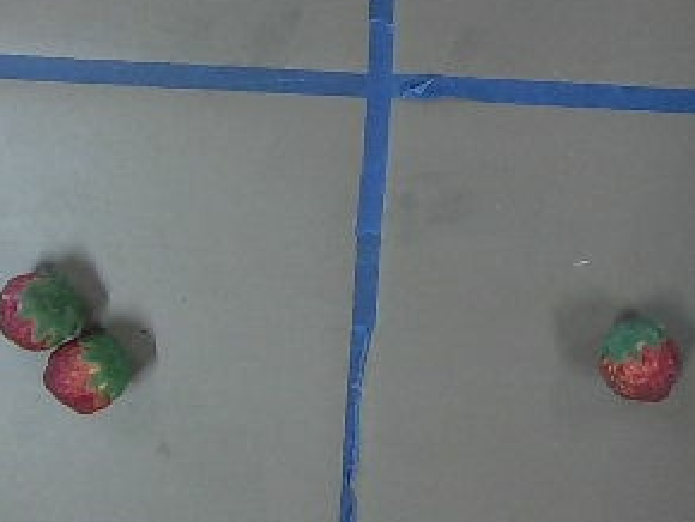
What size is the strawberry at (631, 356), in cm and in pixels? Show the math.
Real size: about 3.2 cm
Edge pixels: (604, 342), (677, 379)
Size in pixels = sqrt((677 - 604)^2 + (379 - 342)^2) = 82 px
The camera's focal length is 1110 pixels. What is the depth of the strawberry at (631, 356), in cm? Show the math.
Depth = focal length * real size / size in pixels = 1110 * 3.2 / 82 = 43.3 cm
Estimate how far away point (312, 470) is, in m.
0.478
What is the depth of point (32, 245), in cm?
46.2
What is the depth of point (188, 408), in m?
0.474
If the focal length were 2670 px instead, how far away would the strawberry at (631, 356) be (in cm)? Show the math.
Depth = focal length * real size / size in pixels = 2670 * 3.2 / 82 = 104.2 cm
